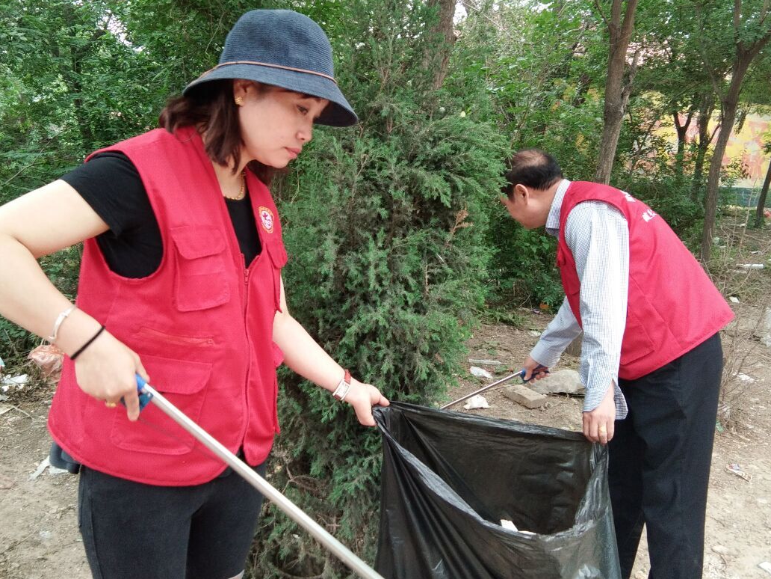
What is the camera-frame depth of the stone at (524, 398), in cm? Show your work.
Edge pixels: (504, 387), (545, 406)
True size across the view ≈ 37.3 cm
Size in the image = √((545 - 504)² + (406 - 387)²) = 45 px
Focal length ≈ 580 px
Distance = focal length × true size / size in the image = 580 × 37.3 / 45 = 480.8 cm
